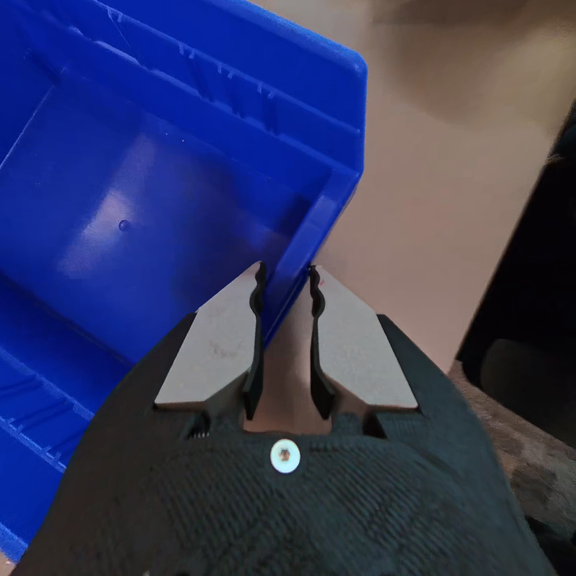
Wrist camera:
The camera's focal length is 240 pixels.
Which is further off, the blue plastic bin located at [156, 187] or the spot at [395, 340]?
blue plastic bin located at [156, 187]
Next, the distance between the spot at [461, 136] and the blue plastic bin located at [156, 187]. Give it in inches.
10.9
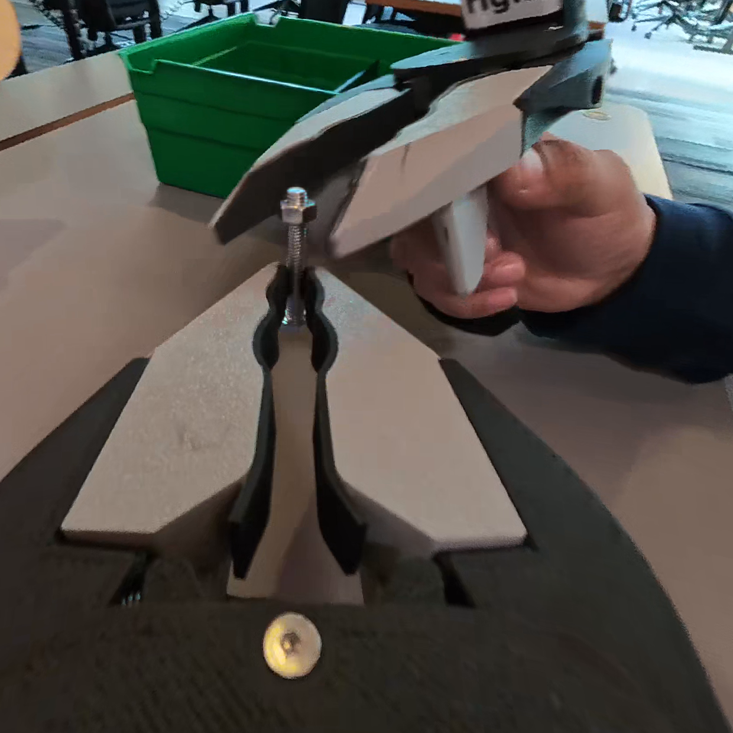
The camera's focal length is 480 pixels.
Which is further off, the hex nut located at [298, 214] or the green bin located at [252, 114]?
green bin
Next, the distance between the hex nut located at [298, 214] and the spot at [95, 307]. Give it in inches.
8.0
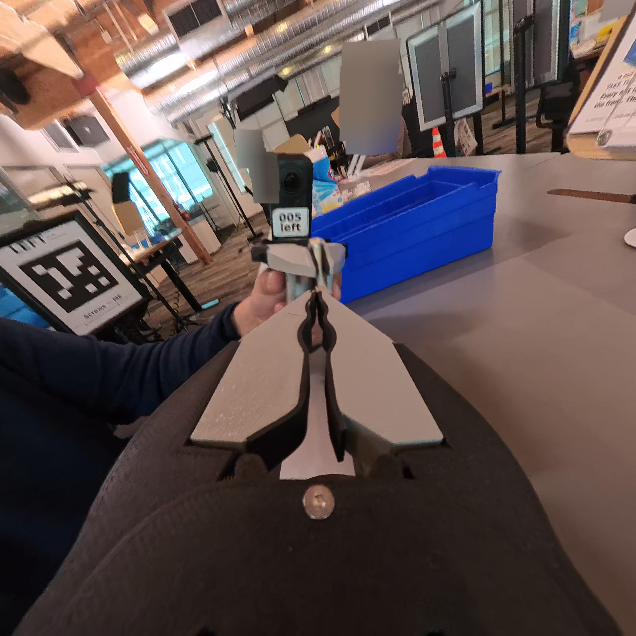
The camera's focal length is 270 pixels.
Which is further off, the blue bin located at [413, 224] or the table located at [515, 343]?
blue bin
Next, the distance between the blue bin located at [413, 224] and the framed marker sign located at [69, 272]. Give it in inches.
35.2
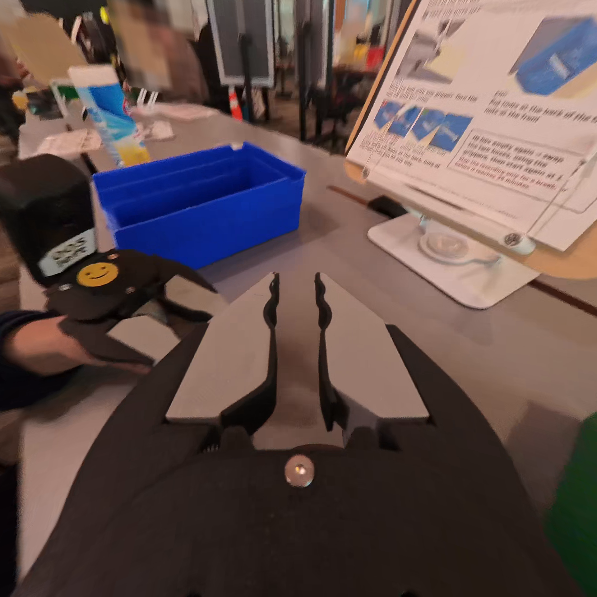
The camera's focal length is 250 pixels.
Which is further off, the blue bin located at [206, 206] or the document stand located at [452, 245]?
document stand
Next, the distance between the document stand located at [452, 245] and the blue bin located at [206, 206]. Give it in inches.
15.0
